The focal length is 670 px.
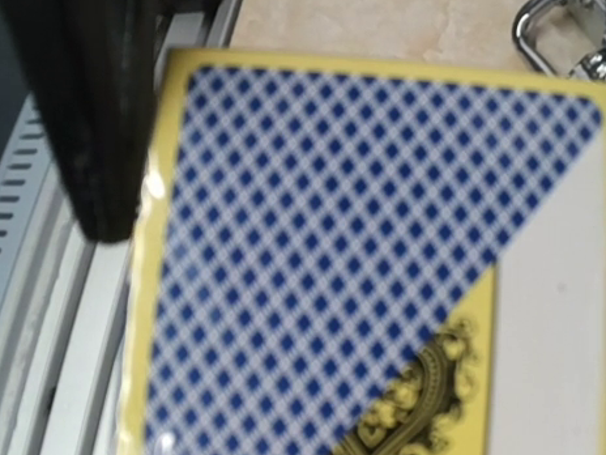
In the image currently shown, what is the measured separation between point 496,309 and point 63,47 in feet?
0.20

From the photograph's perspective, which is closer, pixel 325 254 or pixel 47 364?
pixel 325 254

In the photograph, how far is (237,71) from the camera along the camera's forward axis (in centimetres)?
8.9

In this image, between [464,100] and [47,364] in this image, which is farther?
[47,364]

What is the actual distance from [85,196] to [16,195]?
0.32 metres

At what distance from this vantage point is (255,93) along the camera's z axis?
87mm

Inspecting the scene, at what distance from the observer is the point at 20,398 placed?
31.3 centimetres

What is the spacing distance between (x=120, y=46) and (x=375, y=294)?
5.2 cm

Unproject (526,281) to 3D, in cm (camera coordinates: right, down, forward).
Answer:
(2.7, 0.7, 7.9)

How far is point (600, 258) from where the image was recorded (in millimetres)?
78

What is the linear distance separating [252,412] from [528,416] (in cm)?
3.3

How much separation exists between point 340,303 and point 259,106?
0.091 feet

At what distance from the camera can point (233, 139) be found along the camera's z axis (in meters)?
0.09

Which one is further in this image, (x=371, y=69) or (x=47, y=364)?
(x=47, y=364)

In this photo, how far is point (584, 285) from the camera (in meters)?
0.08

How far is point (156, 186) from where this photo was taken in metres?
0.09

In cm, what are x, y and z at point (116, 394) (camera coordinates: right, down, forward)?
(-8.8, 7.8, 30.3)

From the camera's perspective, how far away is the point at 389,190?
8.2 centimetres

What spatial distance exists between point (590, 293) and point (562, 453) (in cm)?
2.0

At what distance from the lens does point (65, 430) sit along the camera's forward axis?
0.30 m

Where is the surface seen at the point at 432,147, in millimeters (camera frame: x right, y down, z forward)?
(16, -10, 83)
